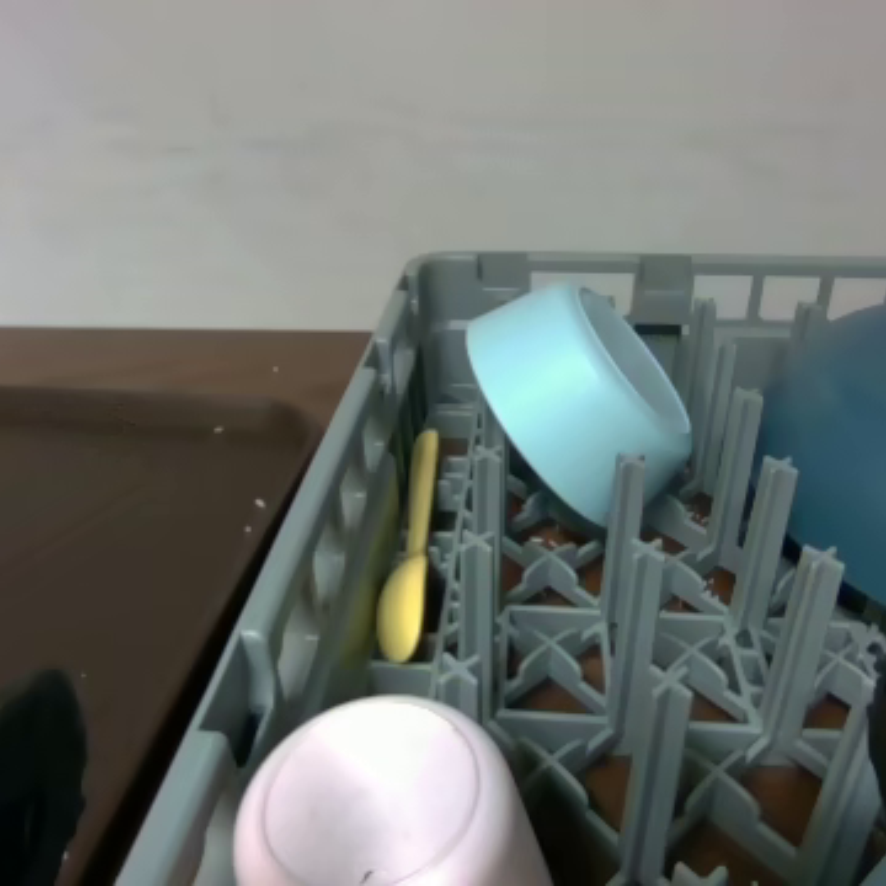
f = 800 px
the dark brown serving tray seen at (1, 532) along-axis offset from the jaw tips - 27.6cm.
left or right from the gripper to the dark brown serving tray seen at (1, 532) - Left.
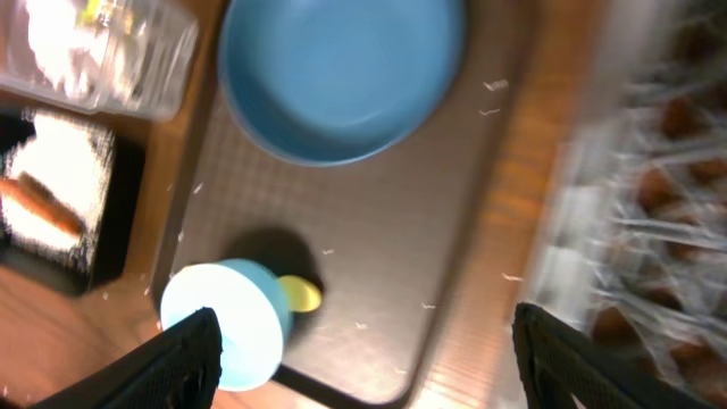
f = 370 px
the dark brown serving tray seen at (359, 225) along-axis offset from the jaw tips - 23.0cm.
